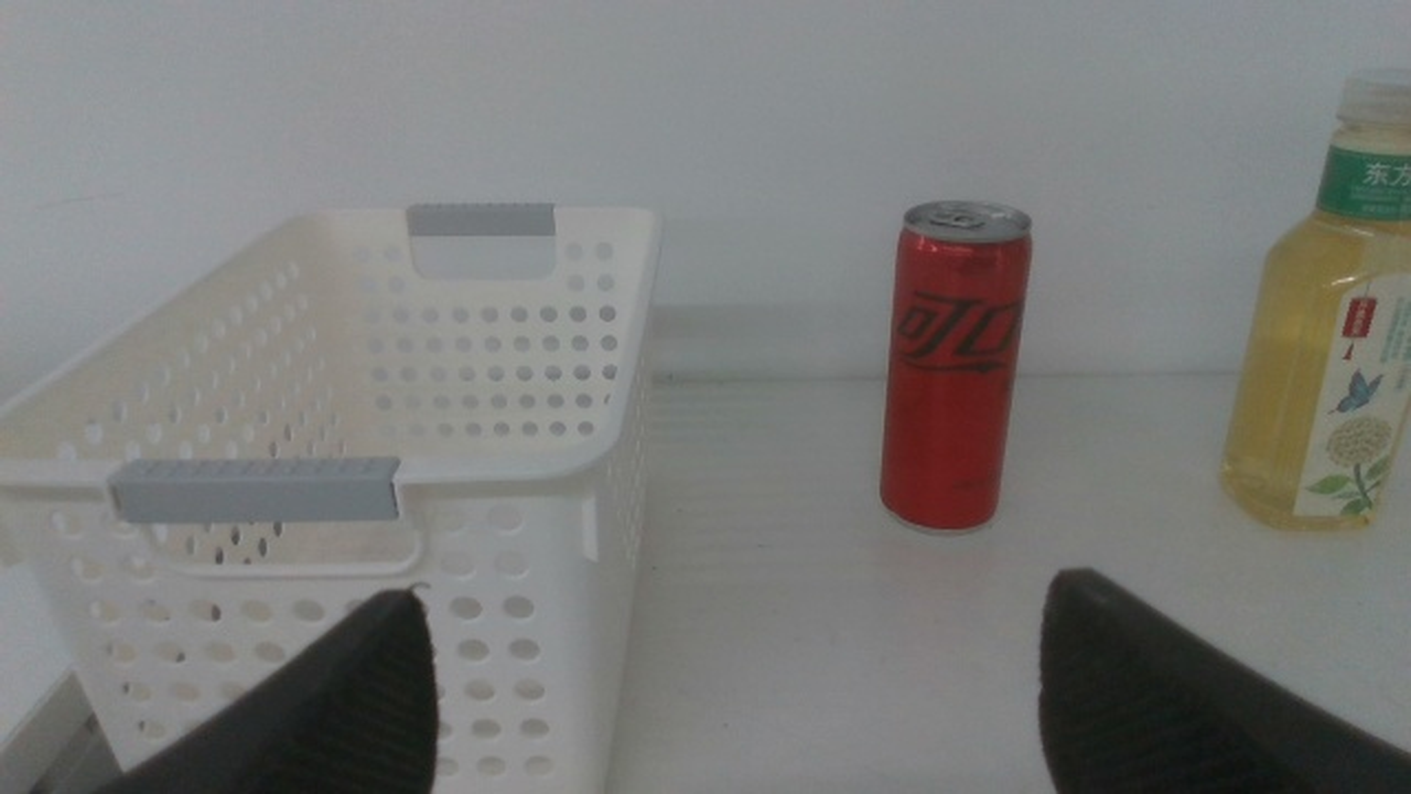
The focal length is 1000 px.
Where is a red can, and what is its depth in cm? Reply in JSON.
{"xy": [962, 245], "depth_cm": 40.2}
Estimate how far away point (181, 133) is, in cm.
57.0
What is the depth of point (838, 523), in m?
0.49
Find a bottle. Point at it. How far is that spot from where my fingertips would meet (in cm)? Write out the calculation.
Where the fingertips would meet: pixel (739, 656), depth ≈ 11.9 cm
Bottle: pixel (1326, 378), depth ≈ 44.3 cm
Ahead = object depth − fingertip depth = 44.3 − 11.9 = 32.4 cm
Right of the fingertips ≈ 26.9 cm
Down from the fingertips ≈ -3.9 cm
Distance = √(ahead² + right² + down²) = √(32.4² + 26.9² + (-3.9)²) = 42.3 cm
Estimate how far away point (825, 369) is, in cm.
65.1
